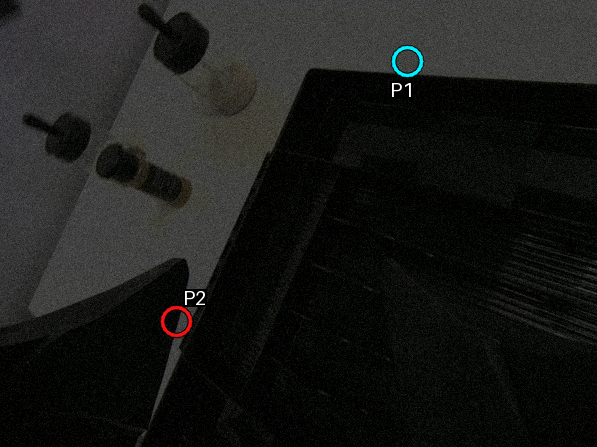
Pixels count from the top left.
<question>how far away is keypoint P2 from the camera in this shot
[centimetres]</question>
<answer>Roughly 14.1 centimeters.</answer>
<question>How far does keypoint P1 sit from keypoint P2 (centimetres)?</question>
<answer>Around 33.4 centimeters, point to point.</answer>
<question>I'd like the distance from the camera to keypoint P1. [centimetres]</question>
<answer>Close to 35.8 centimeters.</answer>
